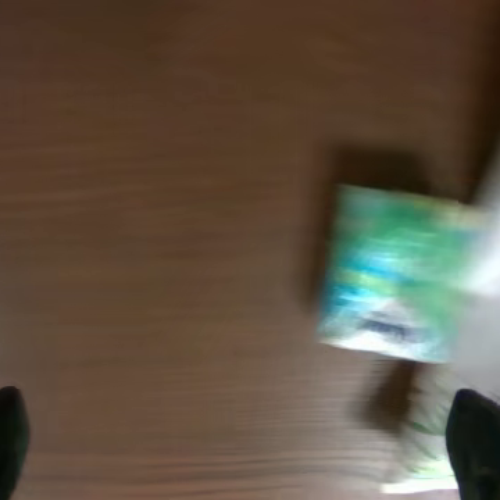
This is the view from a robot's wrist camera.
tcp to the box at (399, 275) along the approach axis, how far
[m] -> About 0.107 metres
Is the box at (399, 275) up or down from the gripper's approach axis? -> Down
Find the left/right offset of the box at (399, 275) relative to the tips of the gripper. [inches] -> 2.9 inches to the right
